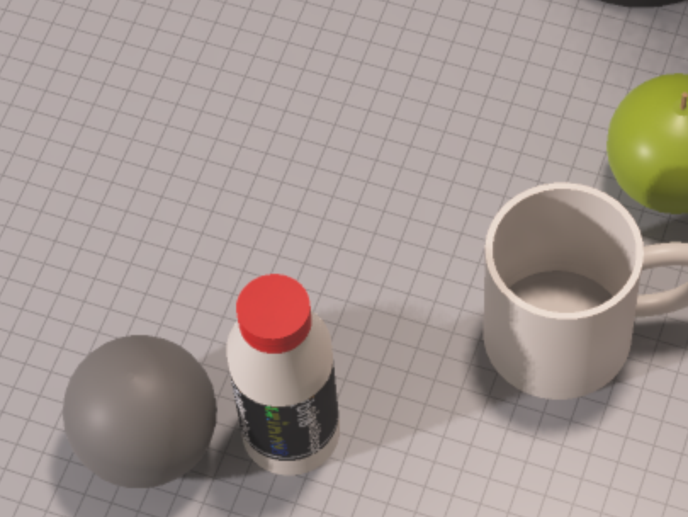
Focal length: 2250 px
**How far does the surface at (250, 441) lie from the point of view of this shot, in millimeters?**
983

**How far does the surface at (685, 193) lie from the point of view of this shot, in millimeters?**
1018

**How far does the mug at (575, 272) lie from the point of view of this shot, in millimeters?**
1038

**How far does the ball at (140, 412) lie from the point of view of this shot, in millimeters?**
946

